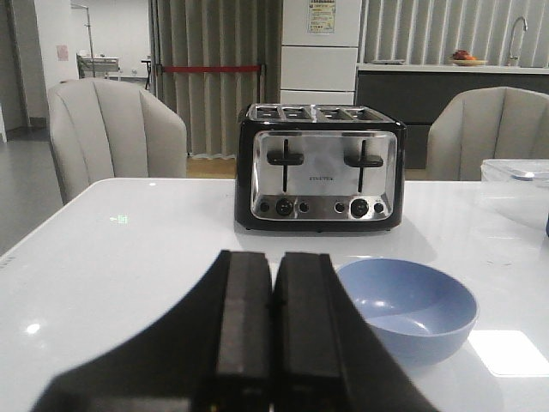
[request] In this picture, how far from the camera is the blue bowl at 411,308, in centimeters? No need to be exact.
[reply] around 44 centimetres
[request] Is the camera closer to pixel 168,351 than to pixel 426,348? Return a boolean.
[reply] true
[request] Guess how far pixel 375,181 is from the lens. I need it in centimeters. No need to be exact.
[reply] around 64 centimetres
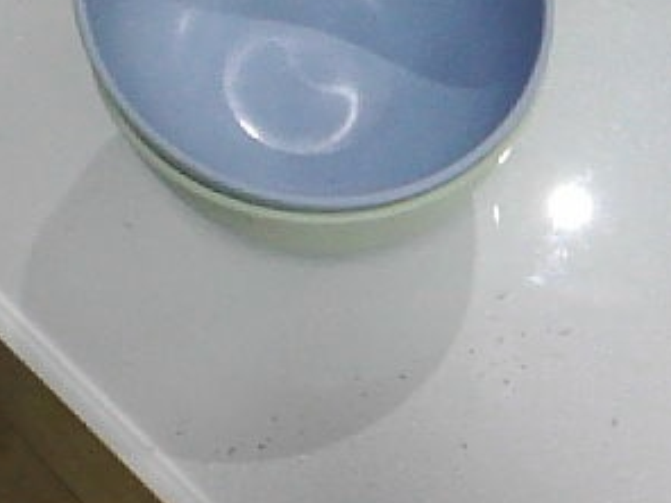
[request] In this picture, how far from the camera is the green bowl at 325,223, in centimeters? No need to be exact.
[reply] around 31 centimetres
[request] Guess how far pixel 7,411 is from the lens. I need it in centimeters. No need to be exact.
[reply] around 118 centimetres
